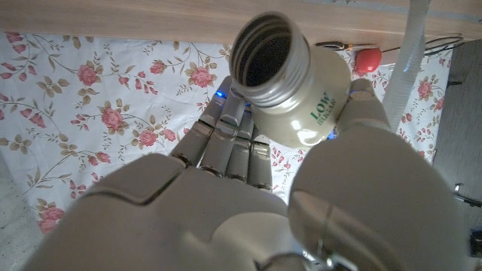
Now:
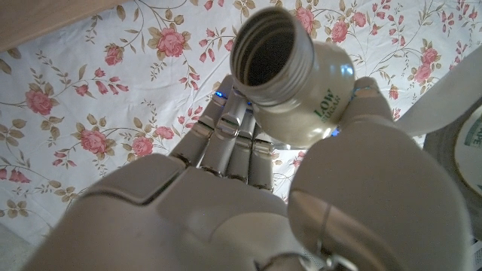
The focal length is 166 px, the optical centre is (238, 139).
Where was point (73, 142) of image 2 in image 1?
[96, 112]
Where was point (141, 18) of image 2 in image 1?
[188, 54]
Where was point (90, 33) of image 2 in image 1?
[149, 48]
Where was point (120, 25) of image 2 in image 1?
[172, 52]
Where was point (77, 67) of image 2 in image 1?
[128, 64]
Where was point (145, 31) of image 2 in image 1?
[187, 63]
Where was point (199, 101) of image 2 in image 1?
hidden
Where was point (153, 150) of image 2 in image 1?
[154, 144]
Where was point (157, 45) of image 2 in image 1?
[191, 74]
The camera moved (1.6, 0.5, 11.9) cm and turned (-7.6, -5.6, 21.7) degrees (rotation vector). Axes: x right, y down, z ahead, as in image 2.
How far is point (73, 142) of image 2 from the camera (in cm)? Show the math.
In image 1: (96, 112)
Lens distortion: small
With the camera's turn undone = (96, 112) rotated by (7.6, 5.6, -21.7) degrees = (117, 141)
Parallax in x = 117 − 73 = 44 px
Pixels from centre = 117 − 238 = -121 px
Depth = (focal length × move right − pixels from centre × move ahead) ÷ parallax = (166 × 1.6 − (-121) × 11.9) ÷ 44 = (265.6 − (-1439.9)) ÷ 44 = 1705.5 ÷ 44 = 38.8 cm
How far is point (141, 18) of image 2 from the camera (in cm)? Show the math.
In image 1: (188, 54)
Lens distortion: small, but non-square pixels can throw off triangulation
Estimated depth ≈ 34.9 cm
